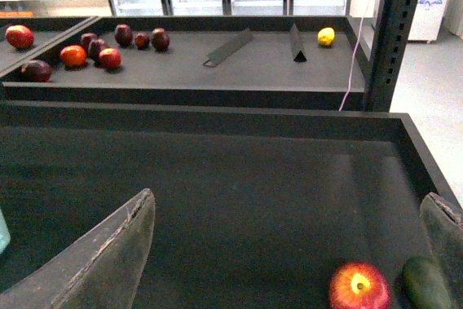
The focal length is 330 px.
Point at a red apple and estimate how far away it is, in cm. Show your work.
Position in the image: (359, 289)
Opposite edges: (329, 291), (390, 291)
Apparent size = 390 - 329 = 61 px
Actual size ≈ 7.8 cm
Depth = focal length * actual size / apparent size = 330 * 7.8 / 61 = 42.2 cm
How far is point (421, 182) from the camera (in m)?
0.63
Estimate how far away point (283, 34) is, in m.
1.44
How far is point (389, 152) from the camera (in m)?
0.76
